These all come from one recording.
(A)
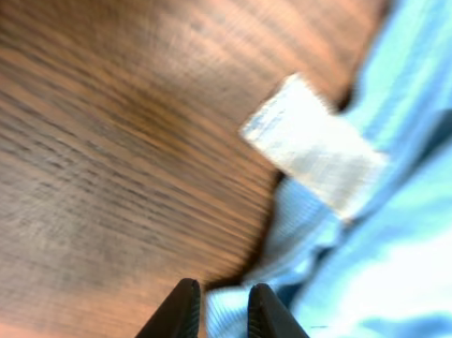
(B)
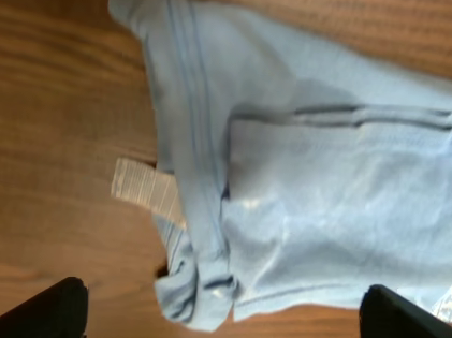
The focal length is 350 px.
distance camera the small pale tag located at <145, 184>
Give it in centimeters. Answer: 20
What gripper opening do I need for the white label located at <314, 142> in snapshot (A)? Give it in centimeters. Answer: 3
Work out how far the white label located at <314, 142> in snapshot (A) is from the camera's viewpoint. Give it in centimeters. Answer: 12
